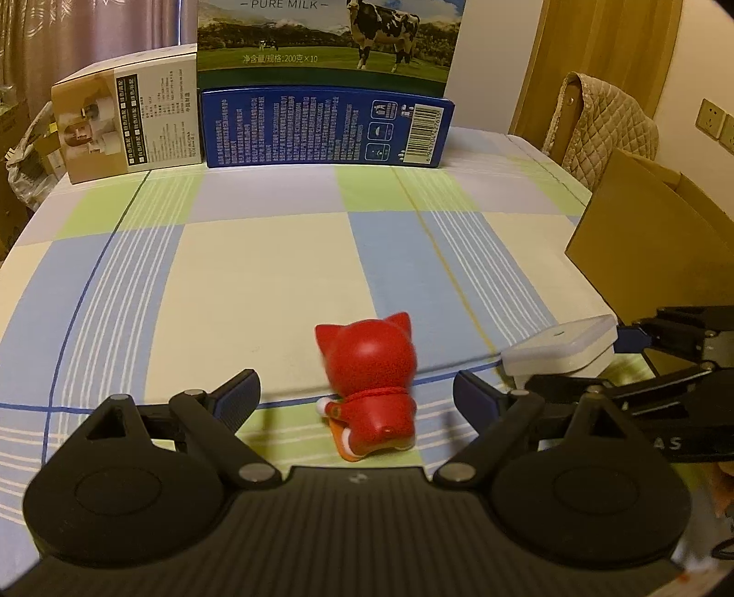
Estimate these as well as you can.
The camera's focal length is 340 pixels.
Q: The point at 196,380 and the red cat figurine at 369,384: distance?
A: Approx. 96 millimetres.
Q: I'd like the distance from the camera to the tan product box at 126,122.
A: Approx. 267 millimetres.
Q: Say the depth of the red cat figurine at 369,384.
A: Approx. 147 millimetres.
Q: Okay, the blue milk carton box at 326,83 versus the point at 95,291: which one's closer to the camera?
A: The point at 95,291.
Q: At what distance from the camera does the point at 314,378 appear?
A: Approx. 181 millimetres.
